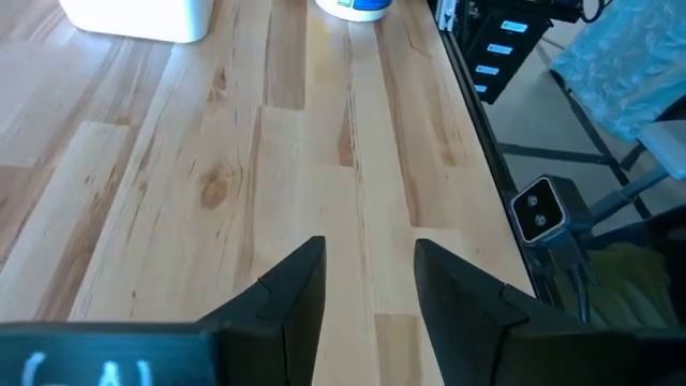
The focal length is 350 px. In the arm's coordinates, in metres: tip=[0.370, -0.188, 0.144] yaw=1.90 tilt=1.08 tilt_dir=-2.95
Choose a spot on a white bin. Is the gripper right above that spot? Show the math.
White bin: pixel (169, 20)
Spot straight below the gripper: (309, 368)
Gap right in the picture ~ -0.161 m
Gap up in the picture ~ 0.282 m
Picture right, in the arm's axes = (cos(yaw), sin(yaw)) = (cos(1.90), sin(1.90)) = (-0.323, 0.946)
Picture up, in the arm's axes = (-sin(yaw), cos(yaw)) = (-0.946, -0.323)
Move = gap right * picture right + gap up * picture up = -0.161 * (-0.323, 0.946) + 0.282 * (-0.946, -0.323) = (-0.215, -0.243) m
New position = tip + move = (0.370, -0.188) + (-0.215, -0.243) = (0.155, -0.431) m
Distance to move = sqrt((-0.215)**2 + (-0.243)**2) = 0.324 m
Lined up (within 0.02 m)? 0.324 >= 0.02, so no
